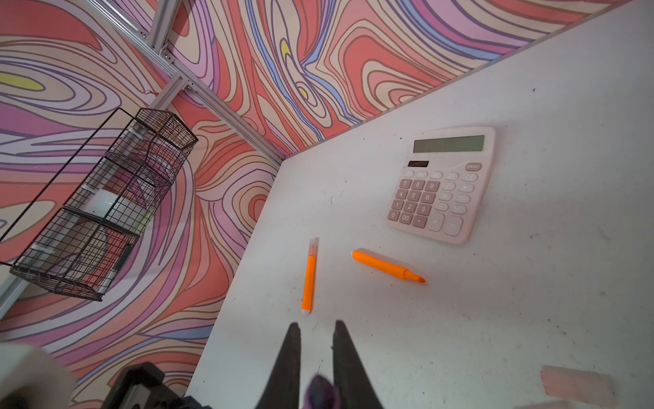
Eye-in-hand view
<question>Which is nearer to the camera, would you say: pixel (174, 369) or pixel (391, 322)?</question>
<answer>Of the two, pixel (174, 369) and pixel (391, 322), the one nearest the camera is pixel (391, 322).</answer>
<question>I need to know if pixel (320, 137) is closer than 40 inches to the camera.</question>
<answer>Yep.</answer>
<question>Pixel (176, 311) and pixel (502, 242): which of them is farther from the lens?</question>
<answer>Of pixel (176, 311) and pixel (502, 242), the one with the larger depth is pixel (176, 311).</answer>
